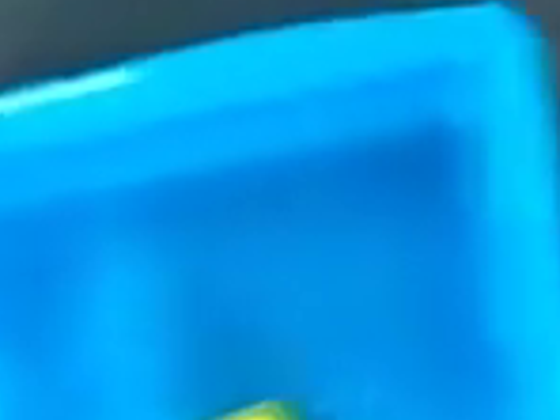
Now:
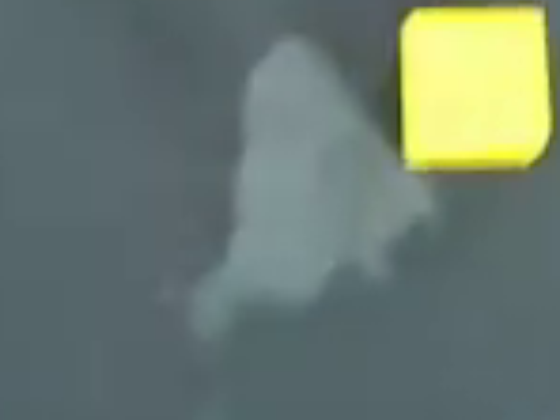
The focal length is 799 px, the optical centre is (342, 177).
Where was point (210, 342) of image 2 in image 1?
out of view
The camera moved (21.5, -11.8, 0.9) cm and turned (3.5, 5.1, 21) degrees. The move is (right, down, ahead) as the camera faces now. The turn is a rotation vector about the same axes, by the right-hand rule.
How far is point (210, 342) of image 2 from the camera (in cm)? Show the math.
Match in image 1: out of view, so can't triangulate
Estimated depth ≈ 19.9 cm
